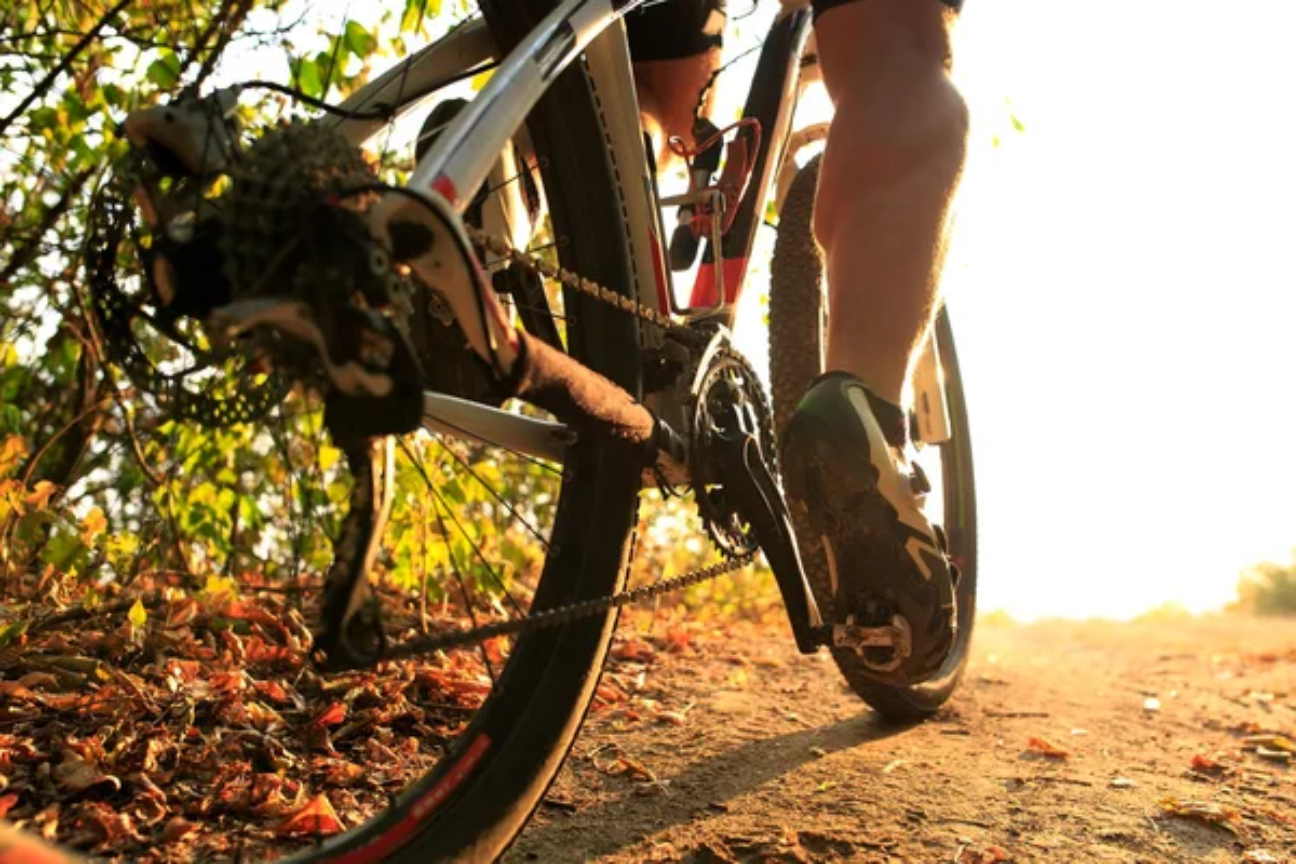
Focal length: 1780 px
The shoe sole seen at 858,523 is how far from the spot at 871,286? 16.7 centimetres.
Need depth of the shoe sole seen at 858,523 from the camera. 124.3 centimetres.
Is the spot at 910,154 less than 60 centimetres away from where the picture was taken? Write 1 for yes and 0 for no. 0
